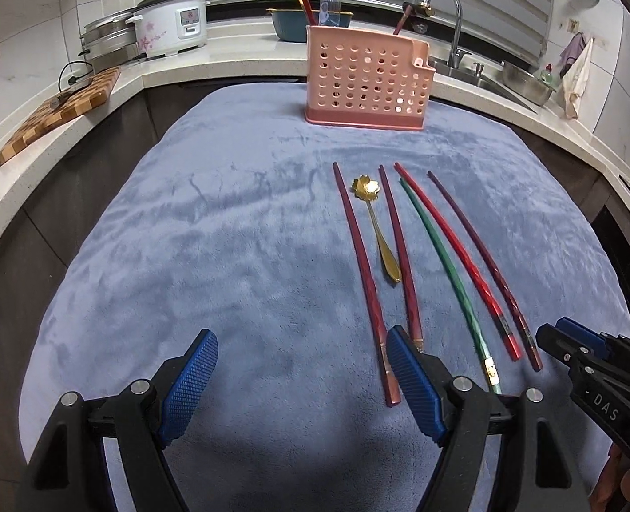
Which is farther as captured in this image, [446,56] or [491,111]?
[446,56]

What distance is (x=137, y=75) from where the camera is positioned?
45.6 centimetres

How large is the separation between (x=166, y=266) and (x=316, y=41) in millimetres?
312

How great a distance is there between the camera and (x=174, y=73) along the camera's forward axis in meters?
0.467

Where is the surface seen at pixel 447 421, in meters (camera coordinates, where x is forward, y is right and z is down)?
(0.062, 0.040, 0.048)

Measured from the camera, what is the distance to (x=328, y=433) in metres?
0.130

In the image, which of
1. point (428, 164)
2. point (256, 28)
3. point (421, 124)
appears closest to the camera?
point (428, 164)

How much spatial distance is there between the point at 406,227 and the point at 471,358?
0.412 feet

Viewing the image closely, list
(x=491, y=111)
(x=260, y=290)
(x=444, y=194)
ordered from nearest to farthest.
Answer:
(x=260, y=290), (x=444, y=194), (x=491, y=111)

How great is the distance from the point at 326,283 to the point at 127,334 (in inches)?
5.80

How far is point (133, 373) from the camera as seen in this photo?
136mm

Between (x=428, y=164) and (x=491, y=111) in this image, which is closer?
(x=428, y=164)

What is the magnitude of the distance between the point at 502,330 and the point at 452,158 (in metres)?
0.246

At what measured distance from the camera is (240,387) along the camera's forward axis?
142 millimetres

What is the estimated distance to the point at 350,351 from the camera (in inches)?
6.41

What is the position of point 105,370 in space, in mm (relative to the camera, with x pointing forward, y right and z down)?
(132, -140, 78)

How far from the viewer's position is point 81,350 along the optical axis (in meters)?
0.135

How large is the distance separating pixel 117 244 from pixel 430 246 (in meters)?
0.276

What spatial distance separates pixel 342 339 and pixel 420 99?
0.360 m

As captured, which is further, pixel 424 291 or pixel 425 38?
pixel 425 38

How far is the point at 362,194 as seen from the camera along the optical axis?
0.250m

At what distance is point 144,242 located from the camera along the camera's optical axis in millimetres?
199

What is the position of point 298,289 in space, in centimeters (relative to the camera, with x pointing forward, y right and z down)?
(18.7, -1.1, 2.3)
